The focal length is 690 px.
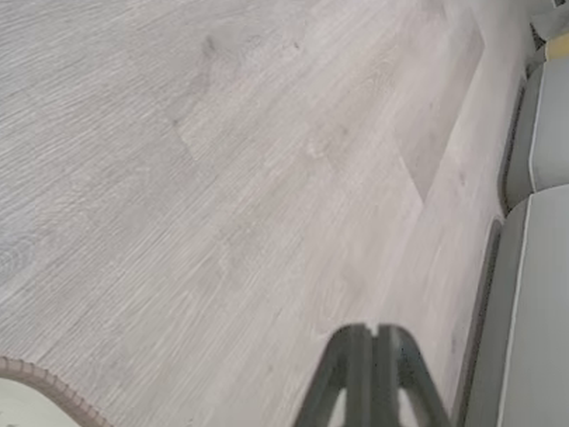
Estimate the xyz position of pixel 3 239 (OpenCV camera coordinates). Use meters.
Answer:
(-0.229, 0.022, 0.603)

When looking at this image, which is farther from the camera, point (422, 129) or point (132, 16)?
point (422, 129)

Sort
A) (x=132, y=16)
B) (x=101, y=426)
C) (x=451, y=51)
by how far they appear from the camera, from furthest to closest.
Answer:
(x=451, y=51) > (x=132, y=16) > (x=101, y=426)

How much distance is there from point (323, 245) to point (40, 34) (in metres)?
0.489

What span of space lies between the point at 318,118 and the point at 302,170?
131 mm

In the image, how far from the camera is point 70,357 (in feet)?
2.020

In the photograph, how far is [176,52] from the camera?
0.878m

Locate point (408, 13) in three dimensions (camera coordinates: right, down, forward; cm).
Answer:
(30.7, -50.0, 171.9)

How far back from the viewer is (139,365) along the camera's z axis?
2.215 ft

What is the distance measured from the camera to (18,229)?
2.023 feet

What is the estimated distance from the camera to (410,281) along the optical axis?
1.269 meters

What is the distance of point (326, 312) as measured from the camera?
38.74 inches

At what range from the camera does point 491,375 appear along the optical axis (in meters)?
1.261

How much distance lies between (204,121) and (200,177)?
0.264 ft

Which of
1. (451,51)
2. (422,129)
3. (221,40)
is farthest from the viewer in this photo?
(451,51)

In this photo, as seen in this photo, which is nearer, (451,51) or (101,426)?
(101,426)

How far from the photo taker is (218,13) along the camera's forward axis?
98.2 centimetres

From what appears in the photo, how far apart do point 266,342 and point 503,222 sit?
3.745ft

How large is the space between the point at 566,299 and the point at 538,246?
255 mm

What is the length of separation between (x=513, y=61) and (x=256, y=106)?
2.060 meters

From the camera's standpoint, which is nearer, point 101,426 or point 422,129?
point 101,426

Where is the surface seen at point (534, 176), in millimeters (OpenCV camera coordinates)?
(723, -113, 1930)

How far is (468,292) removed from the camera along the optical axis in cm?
152.4
